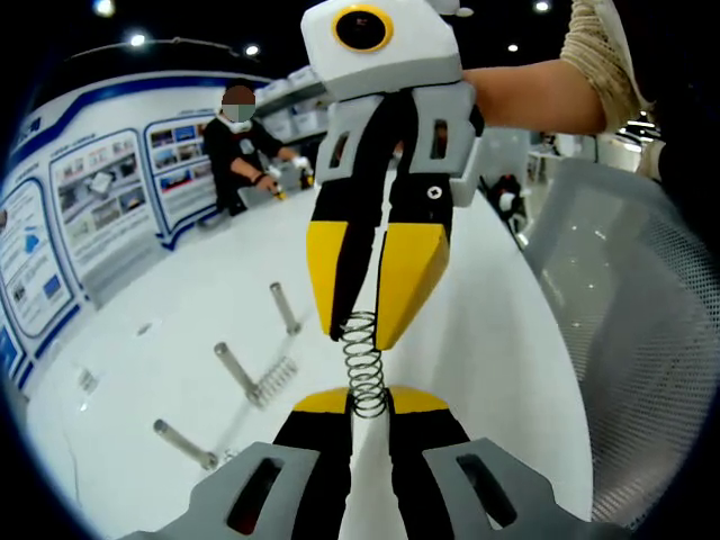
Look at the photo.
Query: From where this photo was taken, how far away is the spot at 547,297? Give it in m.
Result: 0.218 metres
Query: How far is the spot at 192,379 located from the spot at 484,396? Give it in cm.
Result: 27.6 centimetres
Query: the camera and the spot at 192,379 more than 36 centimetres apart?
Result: no
